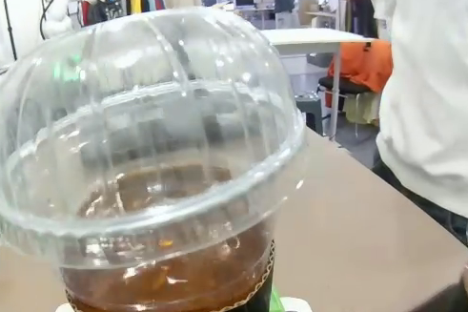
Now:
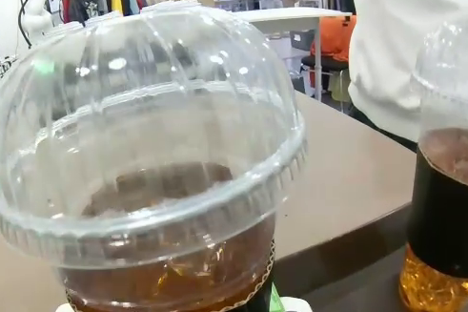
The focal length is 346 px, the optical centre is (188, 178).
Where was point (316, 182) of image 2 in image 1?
[359, 259]
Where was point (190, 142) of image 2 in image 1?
moved
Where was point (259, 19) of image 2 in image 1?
[282, 42]
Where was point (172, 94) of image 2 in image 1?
moved
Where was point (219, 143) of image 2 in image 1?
moved
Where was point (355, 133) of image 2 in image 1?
[390, 202]
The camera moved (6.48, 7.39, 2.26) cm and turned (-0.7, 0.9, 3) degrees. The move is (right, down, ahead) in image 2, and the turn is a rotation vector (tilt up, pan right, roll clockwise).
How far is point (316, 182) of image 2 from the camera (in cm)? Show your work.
In image 1: (359, 259)
Lens distortion: too large to triangulate
Depth by eye ≈ 33.9 cm
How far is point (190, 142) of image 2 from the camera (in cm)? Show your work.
In image 1: it moved, so can't triangulate
Depth by eye ≈ 7.9 cm
